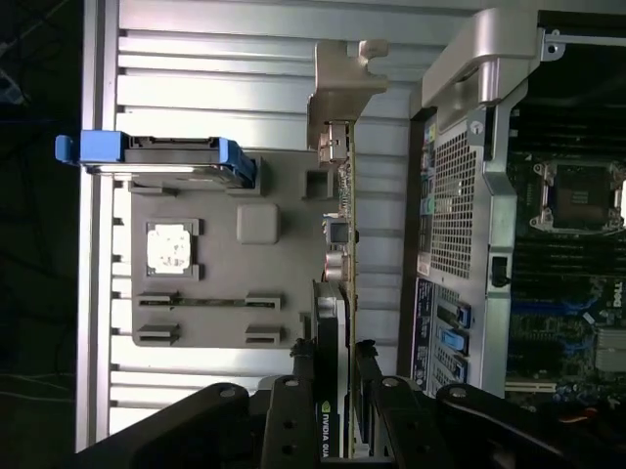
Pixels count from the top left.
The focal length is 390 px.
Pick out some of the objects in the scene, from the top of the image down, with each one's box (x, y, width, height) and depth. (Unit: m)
- silver computer case: [411, 9, 143, 387]; 0.284 m
- computer motherboard: [506, 106, 120, 315]; 0.395 m
- silver computer processor: [147, 224, 45, 52]; 0.394 m

